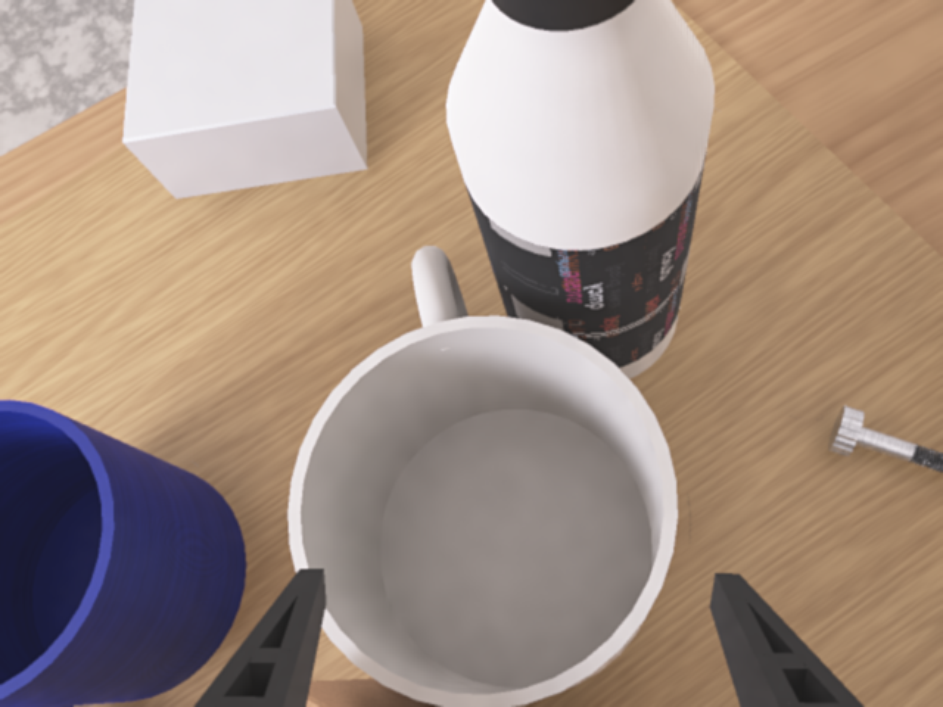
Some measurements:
Determine the lateral and vertical displacement of the end effector required to align it with the box seen at (245, 92) in the gripper frame.
(a) left by 8.7 cm; up by 6.6 cm (b) right by 8.7 cm; down by 6.6 cm (c) right by 8.7 cm; up by 6.6 cm (d) left by 8.7 cm; down by 6.6 cm
(a)
After a 7.5 cm push forward along its pointing axis, is the end effector still shy of the box seen at (245, 92)?
(a) Yes (b) No
(a)
What move in the gripper's own frame would carry the fingertips to the bottle?
(a) right by 1.3 cm; up by 7.1 cm; forward by 3.7 cm (b) right by 1.3 cm; down by 7.1 cm; forward by 3.7 cm
(a)
